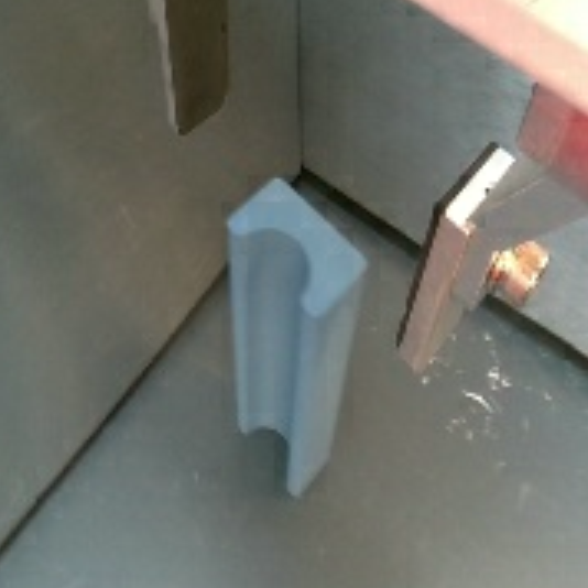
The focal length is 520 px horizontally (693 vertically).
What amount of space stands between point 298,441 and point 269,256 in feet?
0.187

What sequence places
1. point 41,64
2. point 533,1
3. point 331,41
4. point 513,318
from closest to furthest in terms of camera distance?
1. point 533,1
2. point 41,64
3. point 513,318
4. point 331,41

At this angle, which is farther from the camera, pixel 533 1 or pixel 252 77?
pixel 252 77

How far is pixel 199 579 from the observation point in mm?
203

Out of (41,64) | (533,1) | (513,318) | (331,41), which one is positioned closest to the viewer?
(533,1)

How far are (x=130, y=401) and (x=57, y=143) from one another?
9.2 centimetres

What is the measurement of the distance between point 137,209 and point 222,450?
9.2 cm

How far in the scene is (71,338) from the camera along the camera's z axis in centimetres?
21.6

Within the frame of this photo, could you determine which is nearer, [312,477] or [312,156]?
[312,477]

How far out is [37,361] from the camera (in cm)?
20.7

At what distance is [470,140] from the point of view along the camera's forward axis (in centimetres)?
27.1

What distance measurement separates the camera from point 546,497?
9.04 inches

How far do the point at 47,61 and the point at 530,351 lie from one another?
24.7 cm

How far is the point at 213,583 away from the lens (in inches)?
7.99

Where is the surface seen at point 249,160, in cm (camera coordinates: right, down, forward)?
(-2.4, -5.4, 28.0)

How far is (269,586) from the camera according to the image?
0.204m

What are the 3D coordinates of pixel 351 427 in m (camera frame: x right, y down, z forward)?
(0.026, 0.046, 0.239)

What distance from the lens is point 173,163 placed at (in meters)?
0.250

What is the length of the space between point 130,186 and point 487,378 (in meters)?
0.184

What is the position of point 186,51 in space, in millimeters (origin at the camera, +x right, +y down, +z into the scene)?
(-25, -43, 120)

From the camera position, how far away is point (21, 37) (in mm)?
206

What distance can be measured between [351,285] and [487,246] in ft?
0.168

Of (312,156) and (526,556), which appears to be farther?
(312,156)
